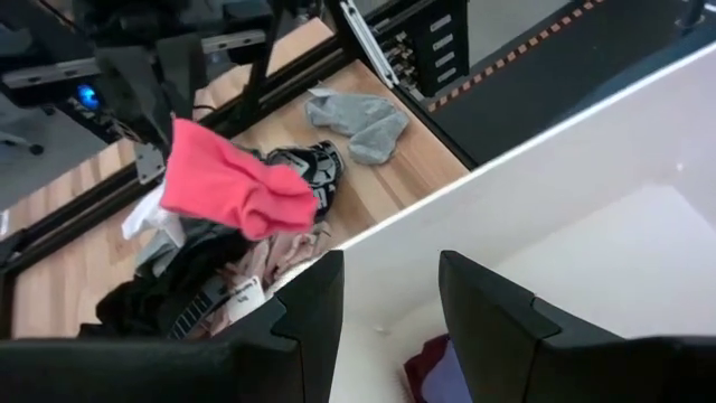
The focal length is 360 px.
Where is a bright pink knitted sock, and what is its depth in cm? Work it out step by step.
Position in the image: (247, 195)
Edges: (168, 161), (313, 213)
Span in the image = √((313 − 168)² + (213 − 161)²) = 154 px
True span ≈ 9.9 cm
Distance from the camera = focal length × true span ÷ span in the image = 360 × 9.9 ÷ 154 = 23.1 cm
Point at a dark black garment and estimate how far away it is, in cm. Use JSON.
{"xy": [140, 309], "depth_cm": 44.8}
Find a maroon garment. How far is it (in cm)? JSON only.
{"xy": [421, 364], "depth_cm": 32.9}
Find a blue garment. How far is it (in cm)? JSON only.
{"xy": [443, 384], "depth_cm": 29.3}
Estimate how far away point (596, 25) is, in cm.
156.6
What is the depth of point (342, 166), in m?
0.534
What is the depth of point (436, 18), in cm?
66.2
